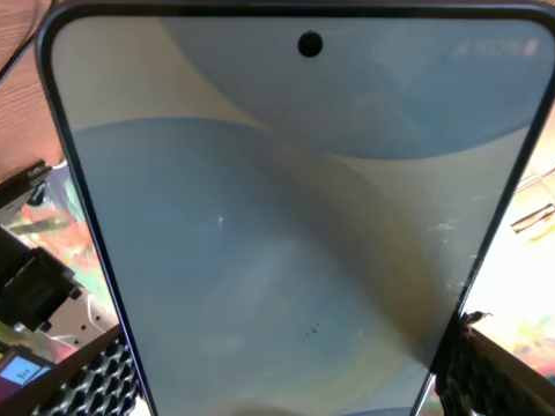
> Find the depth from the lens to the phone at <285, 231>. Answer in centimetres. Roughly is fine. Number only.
8
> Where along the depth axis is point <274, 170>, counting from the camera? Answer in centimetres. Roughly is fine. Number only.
7
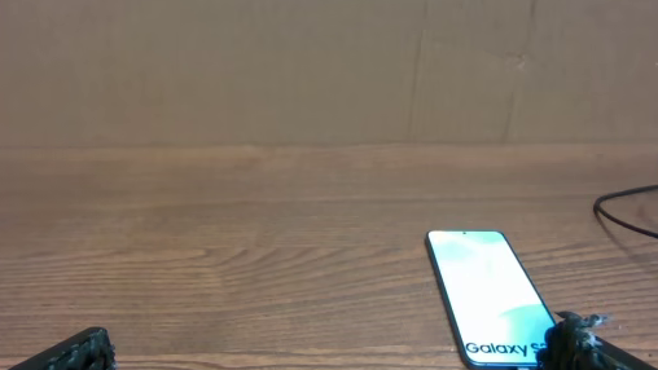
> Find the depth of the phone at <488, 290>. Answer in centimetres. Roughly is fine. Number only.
34
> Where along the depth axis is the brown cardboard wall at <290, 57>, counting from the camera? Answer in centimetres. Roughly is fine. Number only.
57
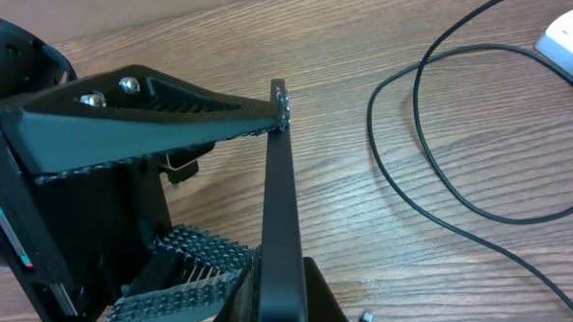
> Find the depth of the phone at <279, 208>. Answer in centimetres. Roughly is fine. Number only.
9
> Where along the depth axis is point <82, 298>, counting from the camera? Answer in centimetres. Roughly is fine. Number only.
13
